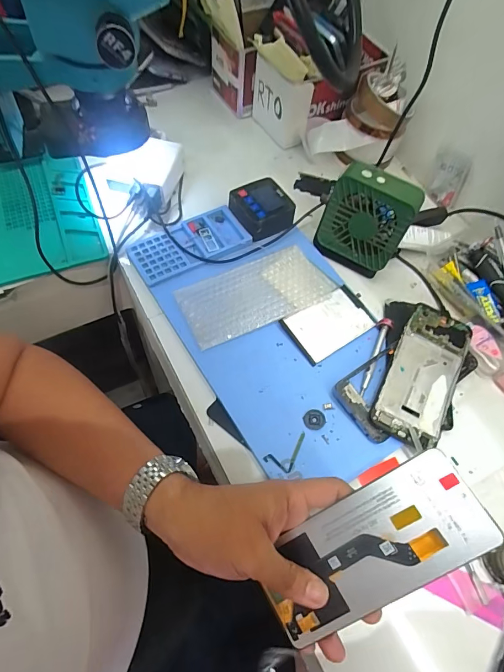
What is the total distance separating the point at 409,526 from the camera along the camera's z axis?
25.1 centimetres

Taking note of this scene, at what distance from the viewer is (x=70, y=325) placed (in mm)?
543

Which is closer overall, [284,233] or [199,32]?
[284,233]

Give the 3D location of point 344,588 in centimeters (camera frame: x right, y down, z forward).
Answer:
(6.6, 18.1, 24.9)

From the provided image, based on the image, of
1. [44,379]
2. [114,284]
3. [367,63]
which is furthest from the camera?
[367,63]

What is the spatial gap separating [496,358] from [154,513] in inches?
16.00

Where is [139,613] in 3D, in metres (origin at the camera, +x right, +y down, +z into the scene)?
(-0.108, 0.269, 0.330)

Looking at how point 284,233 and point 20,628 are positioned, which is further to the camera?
point 284,233

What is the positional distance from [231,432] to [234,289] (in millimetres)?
171

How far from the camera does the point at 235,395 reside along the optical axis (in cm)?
39.9

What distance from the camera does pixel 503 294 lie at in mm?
479

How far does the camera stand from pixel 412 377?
0.414 meters

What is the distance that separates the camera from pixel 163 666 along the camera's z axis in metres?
0.370

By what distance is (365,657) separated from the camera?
289 millimetres

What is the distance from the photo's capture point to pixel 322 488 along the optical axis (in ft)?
0.892

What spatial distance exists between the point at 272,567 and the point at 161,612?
0.776 ft

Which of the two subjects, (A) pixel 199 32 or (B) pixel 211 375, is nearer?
(B) pixel 211 375

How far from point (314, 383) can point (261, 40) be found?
1.436ft

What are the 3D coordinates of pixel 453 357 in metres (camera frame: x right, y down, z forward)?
(0.227, 0.027, 0.428)

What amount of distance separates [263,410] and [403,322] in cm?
19.6

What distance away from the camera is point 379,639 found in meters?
0.297

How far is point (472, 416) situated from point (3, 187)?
0.667 meters

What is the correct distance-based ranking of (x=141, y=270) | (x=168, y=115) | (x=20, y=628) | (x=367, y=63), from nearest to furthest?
(x=20, y=628)
(x=141, y=270)
(x=367, y=63)
(x=168, y=115)
